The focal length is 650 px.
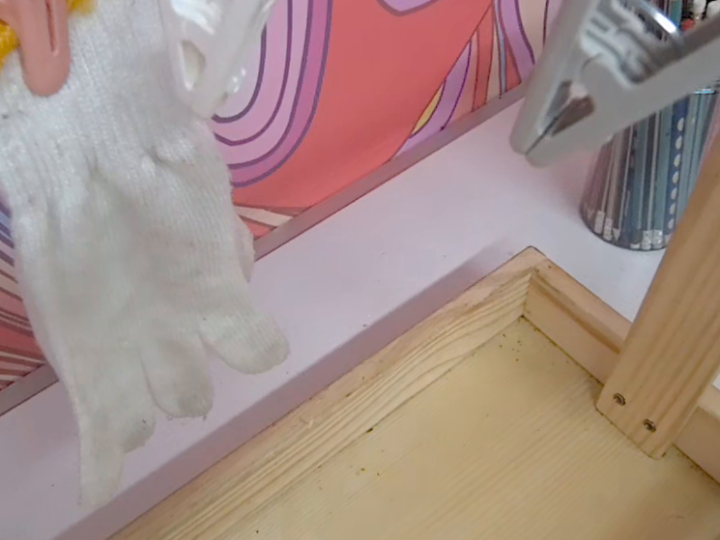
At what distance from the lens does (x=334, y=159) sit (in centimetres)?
58.1

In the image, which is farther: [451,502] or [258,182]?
[258,182]

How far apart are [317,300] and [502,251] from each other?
0.152 m

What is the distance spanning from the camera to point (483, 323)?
0.441m

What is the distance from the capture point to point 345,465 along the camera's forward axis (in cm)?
40.1

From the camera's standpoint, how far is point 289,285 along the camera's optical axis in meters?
0.510

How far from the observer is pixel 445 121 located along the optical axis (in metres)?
0.650

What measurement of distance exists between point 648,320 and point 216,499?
25.1 centimetres

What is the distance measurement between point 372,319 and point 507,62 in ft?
1.068

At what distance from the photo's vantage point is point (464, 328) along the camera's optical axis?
1.404 feet

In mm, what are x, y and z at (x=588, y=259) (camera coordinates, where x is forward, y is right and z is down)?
(514, 178, -7)

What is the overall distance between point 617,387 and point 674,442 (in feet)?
0.166

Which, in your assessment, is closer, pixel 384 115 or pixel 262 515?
pixel 262 515

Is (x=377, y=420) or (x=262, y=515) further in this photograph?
(x=377, y=420)

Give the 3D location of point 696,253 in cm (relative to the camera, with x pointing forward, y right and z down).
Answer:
(30.9, 15.8, -0.7)

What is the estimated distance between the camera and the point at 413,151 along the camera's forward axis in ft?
2.070

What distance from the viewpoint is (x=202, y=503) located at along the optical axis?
341mm
